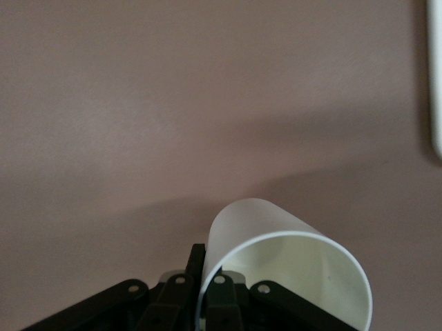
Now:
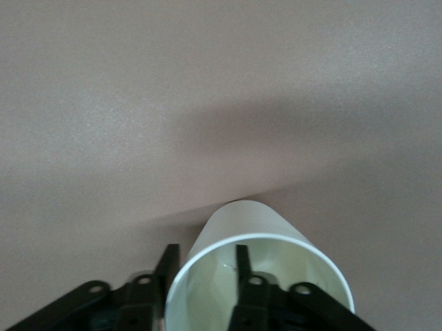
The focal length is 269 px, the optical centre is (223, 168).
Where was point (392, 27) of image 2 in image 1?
[300, 86]
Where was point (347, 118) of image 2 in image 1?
[269, 145]
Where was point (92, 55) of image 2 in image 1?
[97, 97]
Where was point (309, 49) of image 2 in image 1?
[243, 98]
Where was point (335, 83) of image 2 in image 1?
[262, 121]
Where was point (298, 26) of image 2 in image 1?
[236, 83]
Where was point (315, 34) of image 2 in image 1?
[248, 88]
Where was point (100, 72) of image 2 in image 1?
[102, 108]
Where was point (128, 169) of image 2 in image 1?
[119, 174]
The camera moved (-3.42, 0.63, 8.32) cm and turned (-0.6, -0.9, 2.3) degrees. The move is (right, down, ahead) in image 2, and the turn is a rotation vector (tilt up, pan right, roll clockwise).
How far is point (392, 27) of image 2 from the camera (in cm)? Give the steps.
Match in image 1: (300, 86)
Lens distortion: small
With the camera's turn undone = (300, 86) rotated by (0.6, 0.9, -2.3) degrees = (301, 79)
Parallax in x = 301 - 392 = -91 px
Pixels from centre = 301 - 223 = 78 px
Depth = (focal length · move right - pixels from centre · move ahead) / parallax = (269 · (-3.42) - 78 · 8.32) / (-91) = (-919.98 - 648.96) / (-91) = -1568.94 / (-91) = 17.2 cm
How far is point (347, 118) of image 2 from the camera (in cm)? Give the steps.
Match in image 1: (269, 145)
Lens distortion: small
With the camera's turn undone = (269, 145) rotated by (0.6, 0.9, -2.3) degrees = (272, 140)
Parallax in x = 272 - 347 = -75 px
Pixels from centre = 272 - 223 = 49 px
Depth = (focal length · move right - pixels from centre · move ahead) / parallax = (269 · (-3.42) - 49 · 8.32) / (-75) = (-919.98 - 407.68) / (-75) = -1327.66 / (-75) = 17.7 cm
